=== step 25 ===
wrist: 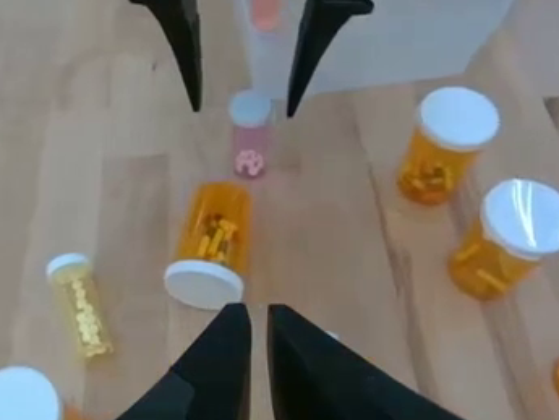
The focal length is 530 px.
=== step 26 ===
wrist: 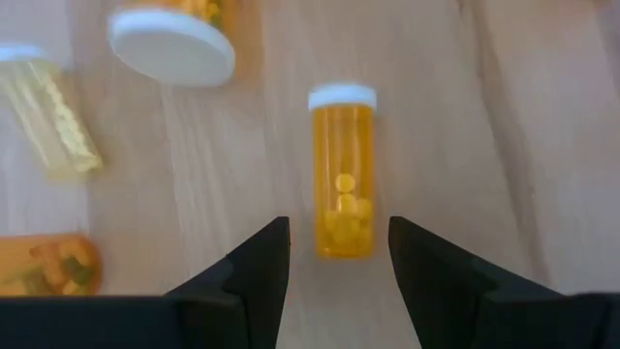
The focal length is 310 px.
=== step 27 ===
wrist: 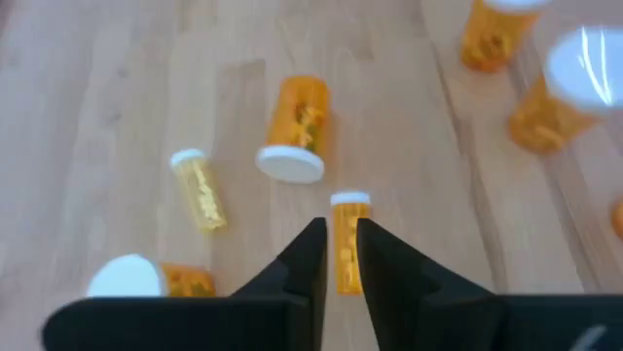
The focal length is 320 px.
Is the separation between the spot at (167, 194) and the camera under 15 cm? Nope.
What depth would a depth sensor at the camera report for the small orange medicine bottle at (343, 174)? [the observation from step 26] The depth is 11.2 cm.
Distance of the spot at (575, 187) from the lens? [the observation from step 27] The camera is 19.8 cm from the spot at (575, 187).
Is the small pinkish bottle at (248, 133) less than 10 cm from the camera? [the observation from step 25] Nope.
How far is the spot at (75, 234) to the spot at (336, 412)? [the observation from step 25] I'd say 30.6 cm.
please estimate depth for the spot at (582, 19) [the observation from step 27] The depth is 23.4 cm.
